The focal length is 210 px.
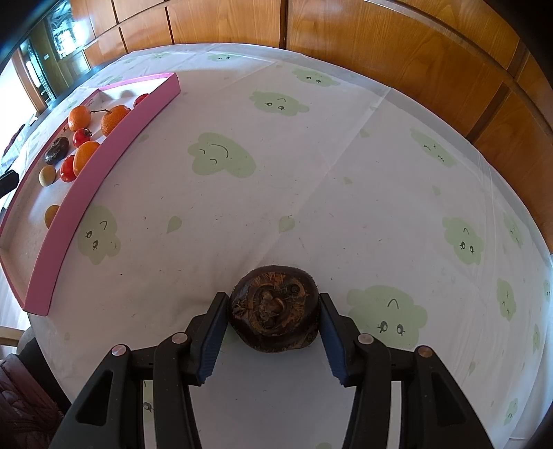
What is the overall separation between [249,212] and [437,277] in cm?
15.4

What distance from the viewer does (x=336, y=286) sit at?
0.13 meters

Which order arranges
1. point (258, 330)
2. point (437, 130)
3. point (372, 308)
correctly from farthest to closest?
point (437, 130) → point (372, 308) → point (258, 330)

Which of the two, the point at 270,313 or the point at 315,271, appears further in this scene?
the point at 315,271

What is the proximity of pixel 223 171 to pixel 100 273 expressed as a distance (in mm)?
126

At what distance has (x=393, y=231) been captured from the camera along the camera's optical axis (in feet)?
0.46

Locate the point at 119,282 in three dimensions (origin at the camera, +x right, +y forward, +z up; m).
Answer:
(-0.108, 0.120, -0.029)

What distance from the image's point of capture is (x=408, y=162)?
0.556 feet

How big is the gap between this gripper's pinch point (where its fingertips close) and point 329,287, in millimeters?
35

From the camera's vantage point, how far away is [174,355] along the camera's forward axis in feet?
0.21

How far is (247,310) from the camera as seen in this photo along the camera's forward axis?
0.10 m

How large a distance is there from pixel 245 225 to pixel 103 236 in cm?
11.9

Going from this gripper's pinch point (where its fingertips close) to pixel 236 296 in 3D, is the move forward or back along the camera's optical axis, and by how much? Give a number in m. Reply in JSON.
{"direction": "back", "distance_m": 0.023}

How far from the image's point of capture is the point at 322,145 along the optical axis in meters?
0.17

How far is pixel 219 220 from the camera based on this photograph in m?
0.14

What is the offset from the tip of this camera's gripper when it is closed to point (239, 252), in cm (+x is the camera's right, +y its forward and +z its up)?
(-2.2, 0.3, 2.9)

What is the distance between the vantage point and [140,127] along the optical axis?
0.557 feet

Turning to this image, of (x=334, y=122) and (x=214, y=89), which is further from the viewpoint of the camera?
(x=214, y=89)

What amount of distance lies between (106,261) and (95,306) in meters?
0.04

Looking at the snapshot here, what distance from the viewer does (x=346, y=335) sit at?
7.8 centimetres

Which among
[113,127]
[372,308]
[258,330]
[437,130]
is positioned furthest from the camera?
[437,130]

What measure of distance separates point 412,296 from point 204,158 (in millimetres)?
194

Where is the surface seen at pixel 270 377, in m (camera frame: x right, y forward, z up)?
(-0.001, 0.104, -0.078)

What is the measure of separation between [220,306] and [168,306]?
4.2cm

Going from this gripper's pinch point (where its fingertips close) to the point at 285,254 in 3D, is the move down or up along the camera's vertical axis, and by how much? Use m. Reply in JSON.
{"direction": "up", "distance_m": 0.028}

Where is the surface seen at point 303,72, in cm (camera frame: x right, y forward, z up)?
(4.4, 22.9, 23.9)
